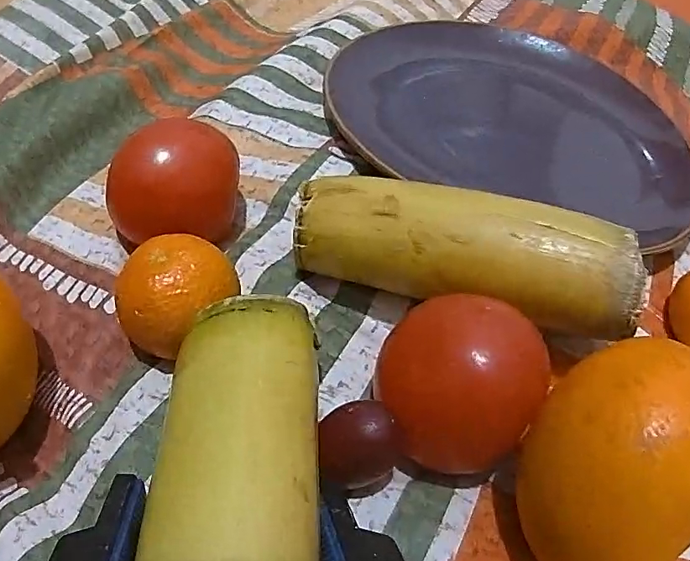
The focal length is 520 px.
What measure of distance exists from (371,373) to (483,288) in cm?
3.9

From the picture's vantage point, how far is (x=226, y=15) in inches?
11.97

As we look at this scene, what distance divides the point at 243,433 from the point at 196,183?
91 millimetres

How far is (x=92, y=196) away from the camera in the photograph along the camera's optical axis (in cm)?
19.4

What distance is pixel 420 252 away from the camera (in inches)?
5.57

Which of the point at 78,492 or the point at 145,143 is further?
the point at 145,143

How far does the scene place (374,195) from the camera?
150mm

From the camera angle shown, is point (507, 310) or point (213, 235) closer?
point (507, 310)

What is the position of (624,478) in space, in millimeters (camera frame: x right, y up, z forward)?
(59, -35, 88)

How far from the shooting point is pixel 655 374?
96mm

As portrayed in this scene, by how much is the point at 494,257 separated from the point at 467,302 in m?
0.018

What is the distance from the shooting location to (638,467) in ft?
0.287

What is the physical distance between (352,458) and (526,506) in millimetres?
43

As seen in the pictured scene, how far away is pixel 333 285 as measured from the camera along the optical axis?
16.6 centimetres

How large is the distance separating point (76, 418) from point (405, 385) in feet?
0.294

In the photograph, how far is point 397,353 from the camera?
0.406 ft

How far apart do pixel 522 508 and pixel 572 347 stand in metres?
0.060

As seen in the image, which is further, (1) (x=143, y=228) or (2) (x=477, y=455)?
(1) (x=143, y=228)

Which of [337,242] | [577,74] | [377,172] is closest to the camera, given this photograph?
[337,242]

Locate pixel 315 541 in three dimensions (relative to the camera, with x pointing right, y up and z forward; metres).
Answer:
(-0.004, -0.049, 0.089)

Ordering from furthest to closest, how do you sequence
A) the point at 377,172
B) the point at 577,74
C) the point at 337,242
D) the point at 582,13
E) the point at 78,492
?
the point at 582,13
the point at 577,74
the point at 377,172
the point at 337,242
the point at 78,492

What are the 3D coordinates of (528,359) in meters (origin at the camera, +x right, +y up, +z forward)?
(0.043, -0.016, 0.115)

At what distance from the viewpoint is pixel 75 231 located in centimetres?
17.9
